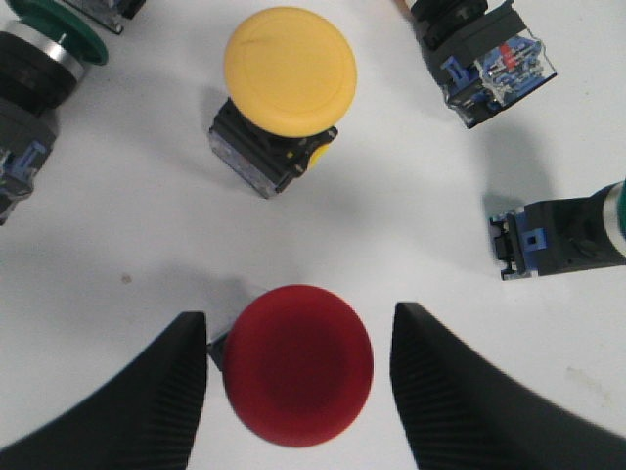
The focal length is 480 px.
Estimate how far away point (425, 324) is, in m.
0.103
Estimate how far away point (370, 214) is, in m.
0.216
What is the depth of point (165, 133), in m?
0.205
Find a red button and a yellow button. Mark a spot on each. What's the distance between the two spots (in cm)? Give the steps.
Red button: at (298, 365), depth ~ 12.2 cm
Yellow button: at (290, 70), depth ~ 13.7 cm
Difference across the image ~ 7.9 cm
Depth difference = 13.7 - 12.2 = 1.5 cm
Distance = sqrt(difference across the image**2 + depth difference**2) = sqrt(7.9**2 + 1.5**2) = 8.0 cm
